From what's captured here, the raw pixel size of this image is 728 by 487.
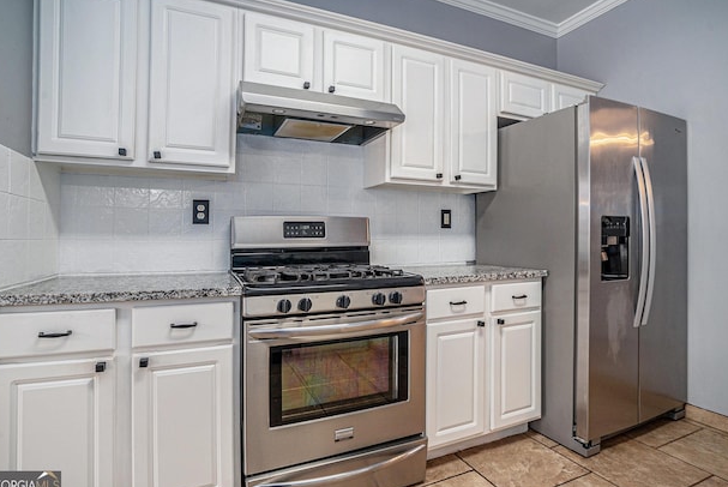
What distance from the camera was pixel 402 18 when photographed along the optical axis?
8.88 feet

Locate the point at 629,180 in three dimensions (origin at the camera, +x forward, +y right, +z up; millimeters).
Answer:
(2161, 1453, 345)

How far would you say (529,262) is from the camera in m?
2.38

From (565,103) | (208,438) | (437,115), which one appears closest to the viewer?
(208,438)

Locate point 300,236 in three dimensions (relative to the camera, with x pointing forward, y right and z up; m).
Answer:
(2.19, -0.35, 0.04)

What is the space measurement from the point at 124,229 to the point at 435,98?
1.83 meters

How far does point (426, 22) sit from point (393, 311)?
7.00 feet

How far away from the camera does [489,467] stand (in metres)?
1.99

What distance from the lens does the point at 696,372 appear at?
2425 mm

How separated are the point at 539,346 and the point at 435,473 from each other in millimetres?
905

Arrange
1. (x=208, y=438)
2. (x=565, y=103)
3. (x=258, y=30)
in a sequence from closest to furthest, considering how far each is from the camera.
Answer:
(x=208, y=438), (x=258, y=30), (x=565, y=103)

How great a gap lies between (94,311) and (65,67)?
40.5 inches

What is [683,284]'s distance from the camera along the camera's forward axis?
2434mm

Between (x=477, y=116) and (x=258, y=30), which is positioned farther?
(x=477, y=116)

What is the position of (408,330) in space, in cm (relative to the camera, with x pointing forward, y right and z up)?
(186, 21, -41)

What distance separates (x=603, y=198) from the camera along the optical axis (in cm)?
208

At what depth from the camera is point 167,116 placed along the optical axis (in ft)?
5.87

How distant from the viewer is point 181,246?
6.87 ft

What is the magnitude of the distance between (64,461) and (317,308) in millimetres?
997

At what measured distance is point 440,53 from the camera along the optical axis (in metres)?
2.33

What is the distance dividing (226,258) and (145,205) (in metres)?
0.47

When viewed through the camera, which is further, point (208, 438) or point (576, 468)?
point (576, 468)

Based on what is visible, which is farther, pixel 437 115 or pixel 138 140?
pixel 437 115
